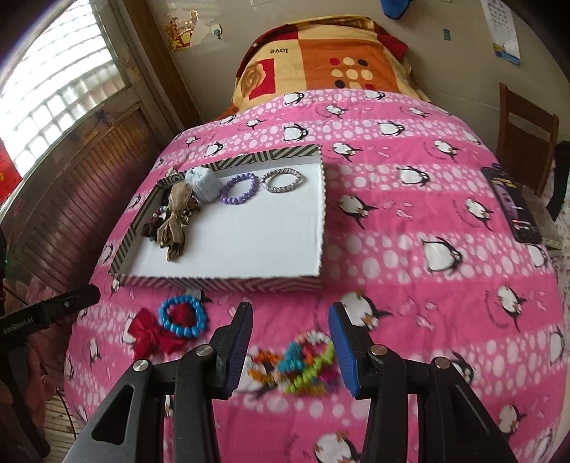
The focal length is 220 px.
Depth ordering question: the striped-rim white tray at (249, 249) in front of the point at (336, 100) relative to the camera?
Yes
Depth estimate for the red bow at (150, 335), please. No need to be exact.
21 centimeters
Checking: how far is the red bow at (150, 335) from the point at (434, 197)? No need to be exact.
41 centimeters
Depth estimate for the point at (434, 197), please. No need to be exact.
25 centimeters
Of the point at (438, 112) and the point at (296, 223), which is a longer way from the camera?
The point at (438, 112)
Checking: how far is the point at (366, 410) from my camera right now? No need to be exact.
14 centimeters
